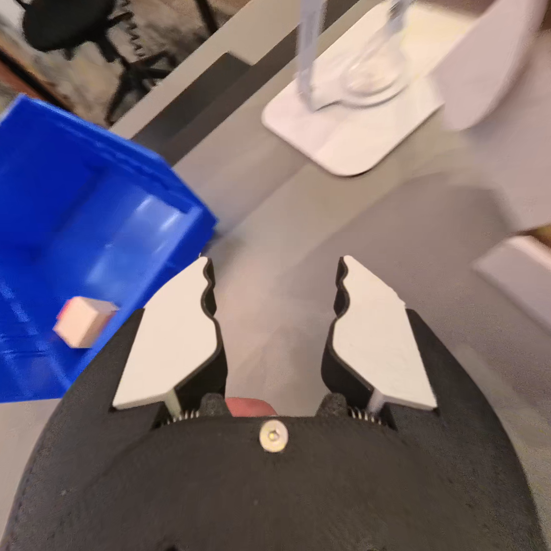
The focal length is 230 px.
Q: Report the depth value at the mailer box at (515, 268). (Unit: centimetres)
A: 14.6 cm
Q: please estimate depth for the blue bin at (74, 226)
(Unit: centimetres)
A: 34.3 cm
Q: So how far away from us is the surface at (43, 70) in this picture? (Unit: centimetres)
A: 227.0 cm
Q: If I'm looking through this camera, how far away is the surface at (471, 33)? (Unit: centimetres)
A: 10.2 cm
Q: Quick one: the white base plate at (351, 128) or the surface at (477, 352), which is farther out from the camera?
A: The white base plate at (351, 128)
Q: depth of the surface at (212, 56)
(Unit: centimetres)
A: 37.2 cm
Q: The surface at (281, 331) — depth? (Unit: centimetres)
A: 21.3 cm
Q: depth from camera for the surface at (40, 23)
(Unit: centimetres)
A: 108.4 cm
